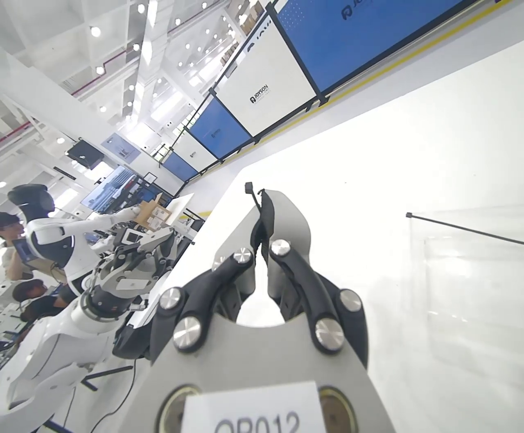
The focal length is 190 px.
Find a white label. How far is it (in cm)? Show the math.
Pixel: (290, 408)
Edge pixels: (184, 407), (320, 407)
Size in the image = 320 - 184 = 136 px
Actual size ≈ 3.3 cm
Depth = focal length * actual size / size in the image = 190 * 3.3 / 136 = 4.6 cm
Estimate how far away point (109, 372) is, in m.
1.775
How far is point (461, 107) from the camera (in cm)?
26.6
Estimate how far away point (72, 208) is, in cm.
446.0
